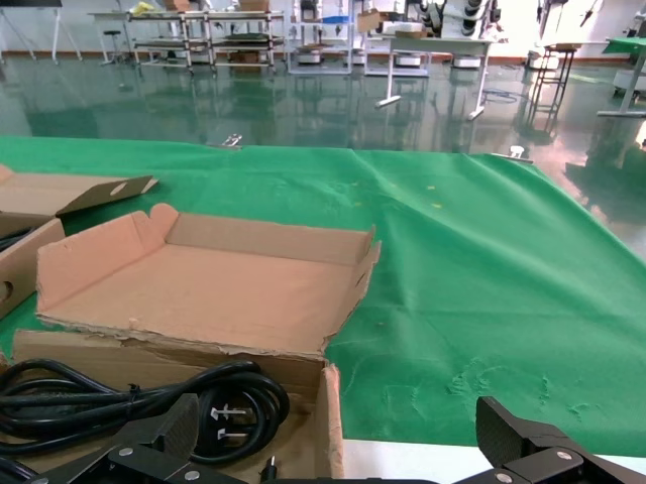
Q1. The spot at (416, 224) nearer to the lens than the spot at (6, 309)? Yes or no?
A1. No

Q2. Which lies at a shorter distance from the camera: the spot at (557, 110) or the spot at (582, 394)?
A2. The closer one is the spot at (582, 394).

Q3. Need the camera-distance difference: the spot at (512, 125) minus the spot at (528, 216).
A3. The gap is 97.1 inches.

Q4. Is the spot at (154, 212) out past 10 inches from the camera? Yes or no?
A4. Yes

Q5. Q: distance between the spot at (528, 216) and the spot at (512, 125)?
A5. 112.5 inches or so.

